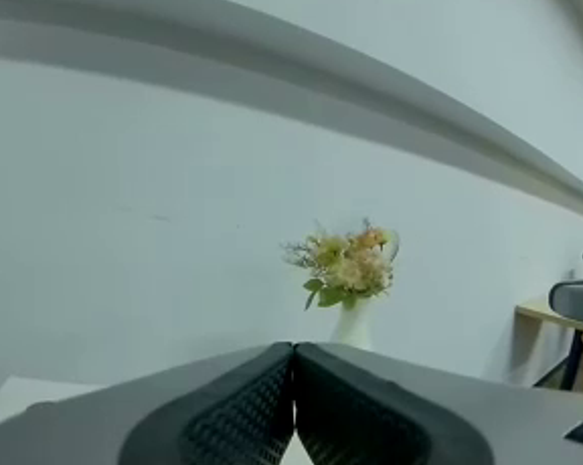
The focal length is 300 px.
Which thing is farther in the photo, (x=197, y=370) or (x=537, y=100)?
(x=537, y=100)

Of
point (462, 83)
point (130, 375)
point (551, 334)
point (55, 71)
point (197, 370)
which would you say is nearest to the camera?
point (197, 370)

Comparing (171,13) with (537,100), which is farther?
(537,100)

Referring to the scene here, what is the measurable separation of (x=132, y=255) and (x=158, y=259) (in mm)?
56

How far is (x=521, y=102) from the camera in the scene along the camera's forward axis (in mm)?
1018

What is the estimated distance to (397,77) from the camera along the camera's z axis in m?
0.728

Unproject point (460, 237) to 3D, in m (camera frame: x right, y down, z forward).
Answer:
(0.646, 0.030, 1.093)

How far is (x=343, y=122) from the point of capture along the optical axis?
80.1 centimetres

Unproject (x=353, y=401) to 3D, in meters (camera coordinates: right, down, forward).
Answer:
(0.017, 0.047, 0.080)

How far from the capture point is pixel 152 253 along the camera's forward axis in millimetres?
619

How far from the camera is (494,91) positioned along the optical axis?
0.908m

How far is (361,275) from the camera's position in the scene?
1.563 ft

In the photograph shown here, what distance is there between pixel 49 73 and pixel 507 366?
223.0 cm

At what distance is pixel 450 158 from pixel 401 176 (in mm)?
278

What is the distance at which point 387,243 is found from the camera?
0.522m

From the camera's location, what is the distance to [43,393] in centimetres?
37.3

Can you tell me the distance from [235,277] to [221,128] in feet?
1.141

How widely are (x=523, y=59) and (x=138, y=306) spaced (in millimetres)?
1676

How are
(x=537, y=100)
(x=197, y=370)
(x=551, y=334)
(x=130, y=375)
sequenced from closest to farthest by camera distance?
(x=197, y=370) → (x=130, y=375) → (x=537, y=100) → (x=551, y=334)

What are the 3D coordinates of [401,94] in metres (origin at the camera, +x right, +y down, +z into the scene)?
(0.331, -0.407, 0.821)

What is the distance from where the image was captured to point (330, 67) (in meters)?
0.720

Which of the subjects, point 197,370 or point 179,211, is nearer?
point 197,370

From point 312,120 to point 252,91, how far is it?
177 mm
